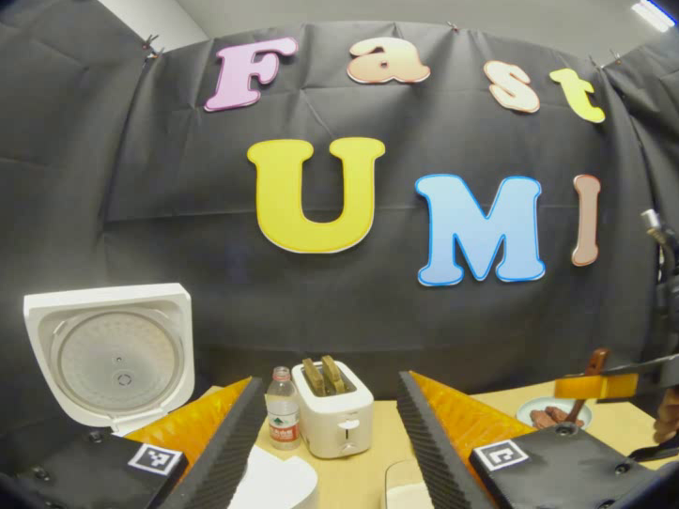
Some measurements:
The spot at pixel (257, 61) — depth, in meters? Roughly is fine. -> I'd estimate 0.78m.
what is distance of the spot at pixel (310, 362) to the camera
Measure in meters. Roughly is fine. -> The camera is 0.67m from the spot at pixel (310, 362).
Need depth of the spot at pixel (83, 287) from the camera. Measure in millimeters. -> Maybe 644mm.
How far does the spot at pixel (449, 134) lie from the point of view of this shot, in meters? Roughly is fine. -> Somewhere near 0.76m.
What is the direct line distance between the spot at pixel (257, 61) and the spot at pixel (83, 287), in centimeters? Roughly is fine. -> Around 99cm.
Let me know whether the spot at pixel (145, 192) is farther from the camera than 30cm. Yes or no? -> Yes.
